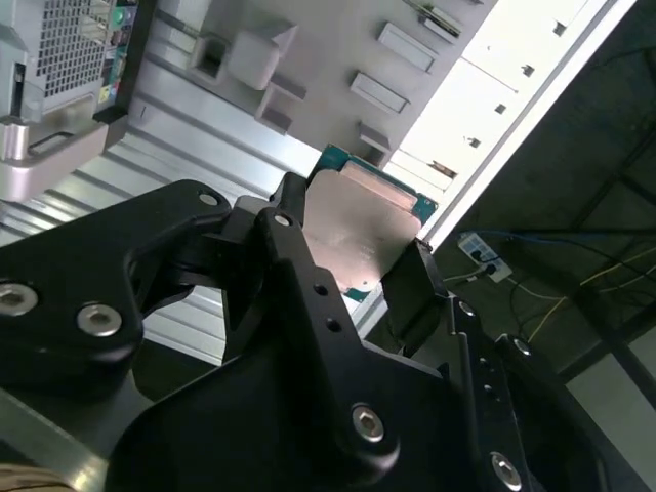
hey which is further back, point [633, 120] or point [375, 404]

point [633, 120]

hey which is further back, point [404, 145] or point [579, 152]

point [579, 152]

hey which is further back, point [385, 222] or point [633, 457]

point [633, 457]

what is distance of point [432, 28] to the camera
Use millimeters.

337 mm

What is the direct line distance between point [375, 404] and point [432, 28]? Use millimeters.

351 mm

